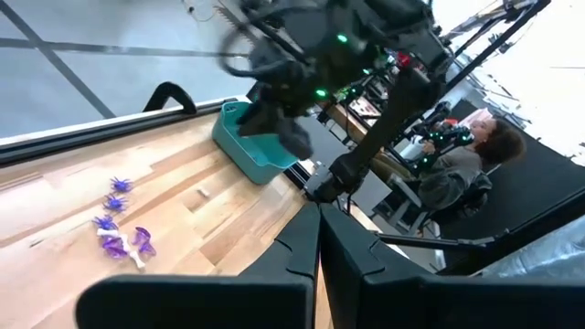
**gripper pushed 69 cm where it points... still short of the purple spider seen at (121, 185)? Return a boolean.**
False

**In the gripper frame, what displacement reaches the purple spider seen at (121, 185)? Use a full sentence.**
The hand-frame displacement from the fingertips to the purple spider seen at (121, 185) is 28 cm to the left, 13 cm down and 32 cm forward.

